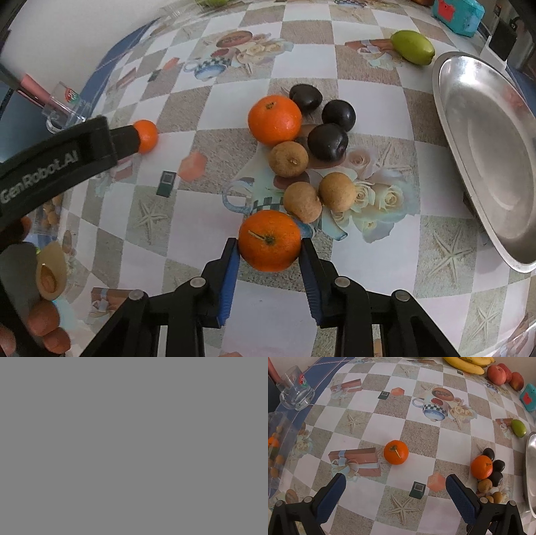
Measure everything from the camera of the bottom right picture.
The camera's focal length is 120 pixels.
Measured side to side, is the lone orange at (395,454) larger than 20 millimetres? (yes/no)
Yes

